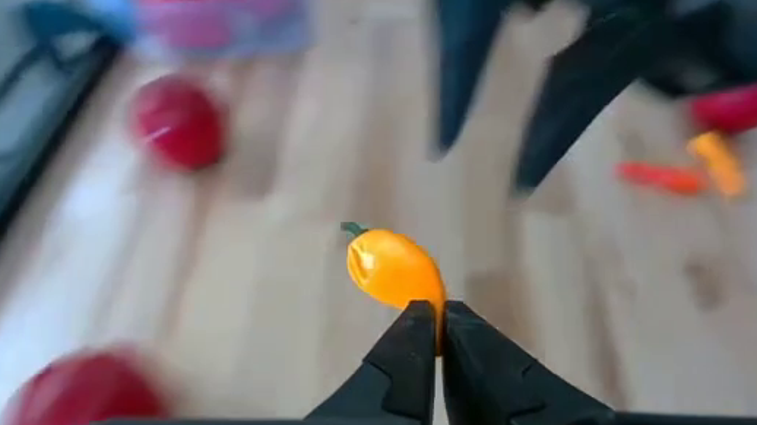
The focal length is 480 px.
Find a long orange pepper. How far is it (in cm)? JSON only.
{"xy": [390, 266], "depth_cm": 12.9}
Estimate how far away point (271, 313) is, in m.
0.292
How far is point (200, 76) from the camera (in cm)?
43.1
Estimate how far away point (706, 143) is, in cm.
34.9
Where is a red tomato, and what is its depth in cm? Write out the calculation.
Location: (177, 116)
Opposite edges: (151, 150), (206, 95)
Span in pixels = sqrt((206 - 151)^2 + (150 - 95)^2) = 78 px
Physical span ≈ 5.5 cm
Distance = focal length * physical span / span in pixels = 480 * 5.5 / 78 = 33.8 cm
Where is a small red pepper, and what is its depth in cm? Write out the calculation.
Location: (677, 180)
Opposite edges: (617, 168), (704, 185)
Span in pixels = sqrt((704 - 617)^2 + (185 - 168)^2) = 89 px
Physical span ≈ 6.0 cm
Distance = focal length * physical span / span in pixels = 480 * 6.0 / 89 = 32.4 cm
